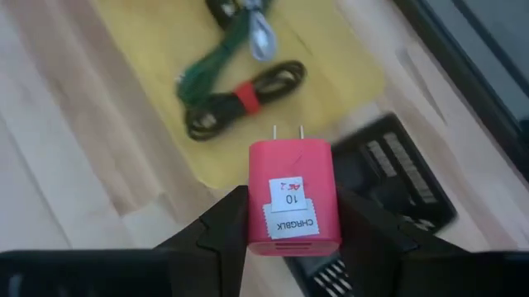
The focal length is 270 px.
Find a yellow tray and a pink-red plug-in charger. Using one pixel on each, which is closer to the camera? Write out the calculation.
Yellow tray: pixel (166, 32), depth ≈ 28.5 cm
Pink-red plug-in charger: pixel (293, 210), depth ≈ 8.9 cm
Comparison: 8.9 < 28.5
Answer: pink-red plug-in charger
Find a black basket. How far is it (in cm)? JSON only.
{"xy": [381, 167], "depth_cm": 27.0}
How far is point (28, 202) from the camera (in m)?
0.23
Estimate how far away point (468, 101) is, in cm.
33.2
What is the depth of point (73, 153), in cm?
24.5
